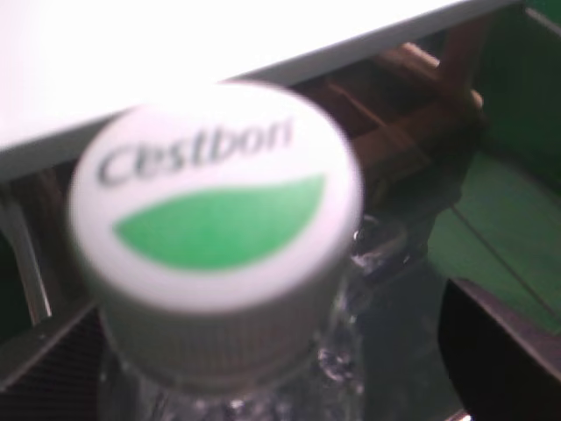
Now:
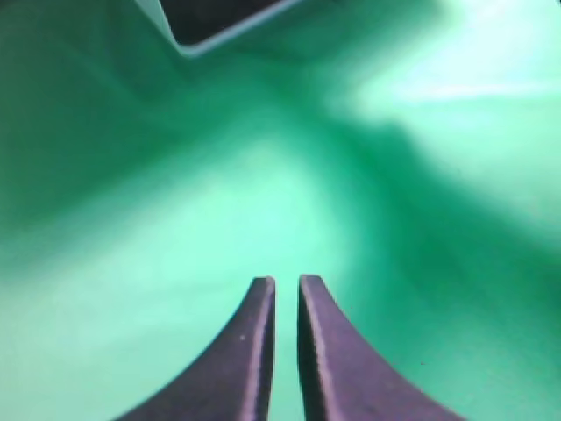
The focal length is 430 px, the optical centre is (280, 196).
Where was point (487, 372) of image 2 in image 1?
out of view
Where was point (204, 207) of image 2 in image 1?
out of view
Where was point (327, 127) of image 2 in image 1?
out of view
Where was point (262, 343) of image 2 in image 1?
on the gripper
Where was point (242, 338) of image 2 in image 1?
on the gripper
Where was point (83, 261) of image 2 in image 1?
out of view
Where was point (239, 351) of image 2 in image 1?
on the gripper
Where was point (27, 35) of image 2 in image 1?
out of view
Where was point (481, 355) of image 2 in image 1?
out of view
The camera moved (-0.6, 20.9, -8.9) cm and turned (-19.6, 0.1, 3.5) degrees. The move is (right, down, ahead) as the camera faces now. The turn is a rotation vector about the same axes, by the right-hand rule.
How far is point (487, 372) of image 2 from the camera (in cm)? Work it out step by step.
In image 1: out of view, so can't triangulate
Estimated depth ≈ 35.5 cm
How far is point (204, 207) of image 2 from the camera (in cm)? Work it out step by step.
In image 1: out of view, so can't triangulate
Estimated depth ≈ 43.2 cm
